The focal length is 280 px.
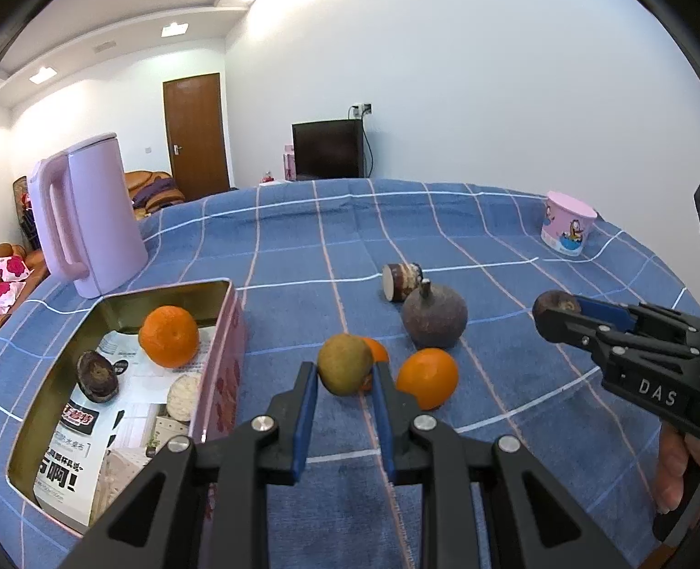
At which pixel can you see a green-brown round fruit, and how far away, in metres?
(344,363), 0.111 metres

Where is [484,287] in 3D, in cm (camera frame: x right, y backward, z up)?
(14.3, -27.3, -0.1)

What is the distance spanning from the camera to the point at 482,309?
24.0 cm

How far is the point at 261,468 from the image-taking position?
2.38 inches

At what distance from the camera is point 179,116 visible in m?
2.890

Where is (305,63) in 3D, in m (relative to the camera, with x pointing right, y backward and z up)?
(-0.341, -1.718, 1.796)

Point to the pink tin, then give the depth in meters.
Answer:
(224,352), 0.152 meters

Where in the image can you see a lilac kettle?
(83, 223)

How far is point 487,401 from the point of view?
0.511ft

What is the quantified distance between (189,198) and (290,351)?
4.286 metres

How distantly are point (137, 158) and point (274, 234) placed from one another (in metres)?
4.019

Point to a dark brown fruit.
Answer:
(97, 377)

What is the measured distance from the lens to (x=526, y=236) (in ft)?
1.349

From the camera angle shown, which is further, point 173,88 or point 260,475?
point 173,88

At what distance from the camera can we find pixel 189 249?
1.175ft

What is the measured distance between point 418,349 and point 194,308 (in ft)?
0.605

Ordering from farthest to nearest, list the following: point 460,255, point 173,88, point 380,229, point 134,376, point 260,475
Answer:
1. point 173,88
2. point 380,229
3. point 460,255
4. point 134,376
5. point 260,475

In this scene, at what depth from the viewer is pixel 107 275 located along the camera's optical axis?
27.3cm

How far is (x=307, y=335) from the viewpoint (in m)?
0.214

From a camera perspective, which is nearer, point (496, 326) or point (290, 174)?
point (496, 326)

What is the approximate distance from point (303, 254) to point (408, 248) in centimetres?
13.3
